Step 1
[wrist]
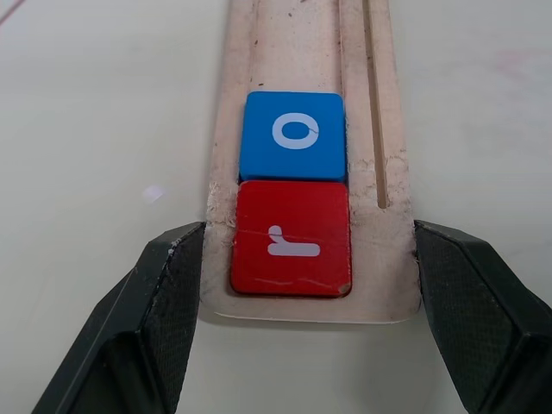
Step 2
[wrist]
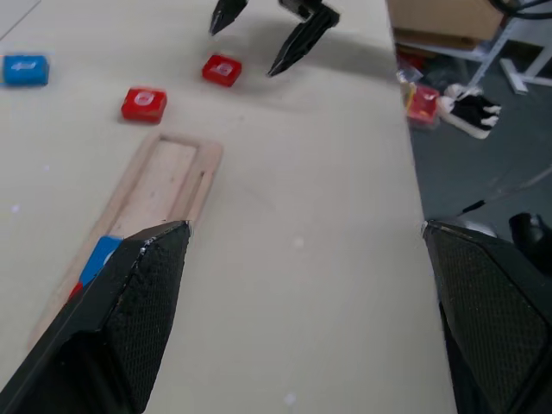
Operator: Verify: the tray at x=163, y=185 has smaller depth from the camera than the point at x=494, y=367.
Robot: no
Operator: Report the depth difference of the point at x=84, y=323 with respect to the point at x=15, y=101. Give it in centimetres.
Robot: -20 cm
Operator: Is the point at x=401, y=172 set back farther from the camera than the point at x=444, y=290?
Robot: yes
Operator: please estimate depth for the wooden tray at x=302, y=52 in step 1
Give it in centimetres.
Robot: 12 cm
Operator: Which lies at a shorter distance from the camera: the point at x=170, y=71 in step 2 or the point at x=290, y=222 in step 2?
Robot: the point at x=290, y=222 in step 2
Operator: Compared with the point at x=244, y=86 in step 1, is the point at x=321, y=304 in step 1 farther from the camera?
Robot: no
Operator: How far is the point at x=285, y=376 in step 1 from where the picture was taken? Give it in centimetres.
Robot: 9 cm
